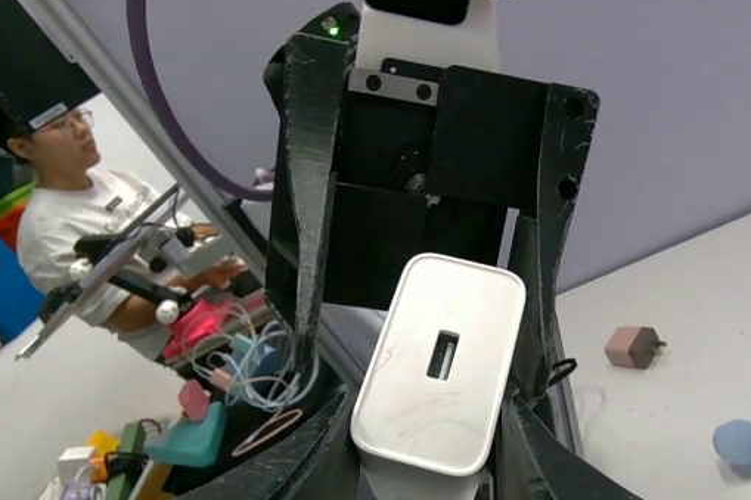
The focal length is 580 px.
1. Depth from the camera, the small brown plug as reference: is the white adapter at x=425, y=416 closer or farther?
closer
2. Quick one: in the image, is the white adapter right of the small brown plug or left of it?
left
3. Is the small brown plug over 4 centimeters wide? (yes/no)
yes
